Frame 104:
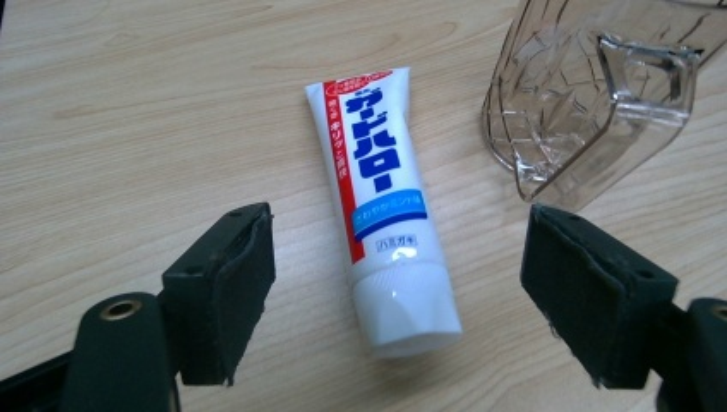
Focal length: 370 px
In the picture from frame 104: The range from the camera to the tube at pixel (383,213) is 0.15 m.
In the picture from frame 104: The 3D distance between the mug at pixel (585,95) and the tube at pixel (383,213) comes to 0.09 m.
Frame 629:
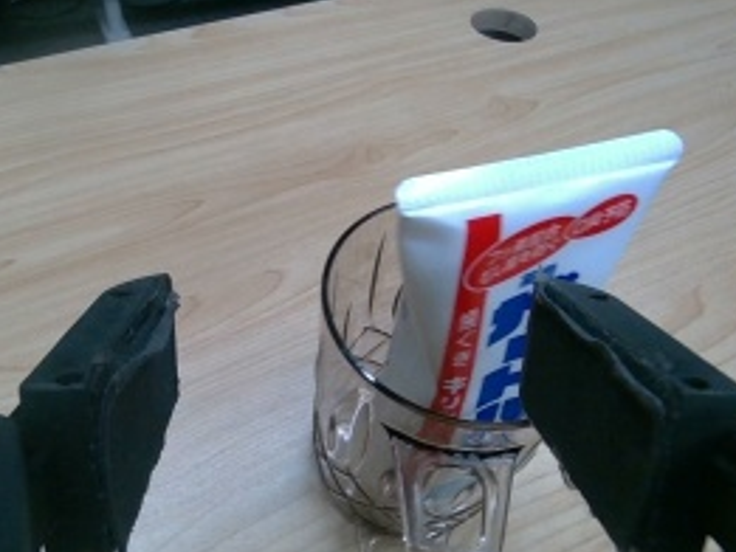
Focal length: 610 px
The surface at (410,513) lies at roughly 0.14 m from the camera.
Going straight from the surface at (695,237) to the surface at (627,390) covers 0.30 m.
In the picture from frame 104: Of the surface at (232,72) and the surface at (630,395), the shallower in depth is the surface at (630,395).
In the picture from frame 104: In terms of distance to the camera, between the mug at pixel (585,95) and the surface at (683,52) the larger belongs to the mug at pixel (585,95).
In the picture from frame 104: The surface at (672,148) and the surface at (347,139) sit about 0.18 m from each other.
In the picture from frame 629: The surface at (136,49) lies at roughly 0.40 m from the camera.
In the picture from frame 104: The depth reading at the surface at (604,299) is 0.07 m.
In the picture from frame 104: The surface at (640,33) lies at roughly 0.12 m from the camera.
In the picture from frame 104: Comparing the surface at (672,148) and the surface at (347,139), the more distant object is the surface at (672,148).
